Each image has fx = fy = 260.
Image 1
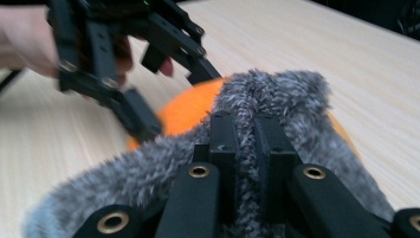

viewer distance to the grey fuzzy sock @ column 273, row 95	11.2 centimetres.
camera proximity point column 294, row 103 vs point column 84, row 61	Point column 294, row 103.
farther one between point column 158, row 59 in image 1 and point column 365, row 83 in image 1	Point column 365, row 83 in image 1.
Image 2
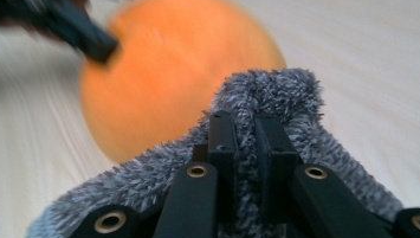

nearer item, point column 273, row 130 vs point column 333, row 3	Point column 273, row 130.
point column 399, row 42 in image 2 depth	24.2 centimetres.
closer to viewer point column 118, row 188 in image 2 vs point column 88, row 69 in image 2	Point column 118, row 188 in image 2.
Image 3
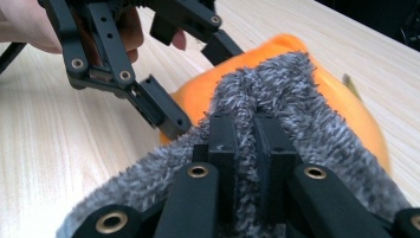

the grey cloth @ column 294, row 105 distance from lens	10.4 centimetres.
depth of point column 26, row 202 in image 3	19.7 centimetres.
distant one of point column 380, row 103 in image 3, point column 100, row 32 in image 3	Point column 380, row 103 in image 3.
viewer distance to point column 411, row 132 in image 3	28.2 centimetres.
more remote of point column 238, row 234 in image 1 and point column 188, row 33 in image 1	Point column 188, row 33 in image 1.
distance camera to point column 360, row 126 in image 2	18.3 centimetres.
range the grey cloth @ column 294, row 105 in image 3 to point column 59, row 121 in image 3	23.9 centimetres.
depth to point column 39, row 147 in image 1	25.1 centimetres.
